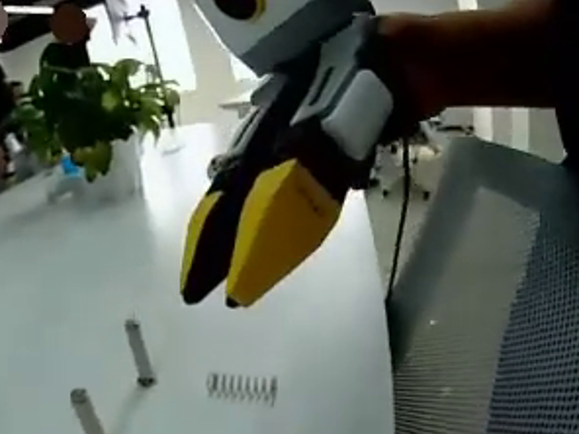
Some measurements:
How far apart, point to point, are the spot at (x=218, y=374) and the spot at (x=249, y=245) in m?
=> 0.212 meters
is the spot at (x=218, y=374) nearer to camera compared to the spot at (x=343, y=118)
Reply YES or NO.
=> NO
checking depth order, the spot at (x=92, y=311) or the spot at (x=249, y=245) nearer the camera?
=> the spot at (x=249, y=245)
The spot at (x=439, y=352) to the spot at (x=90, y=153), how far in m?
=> 0.748 meters
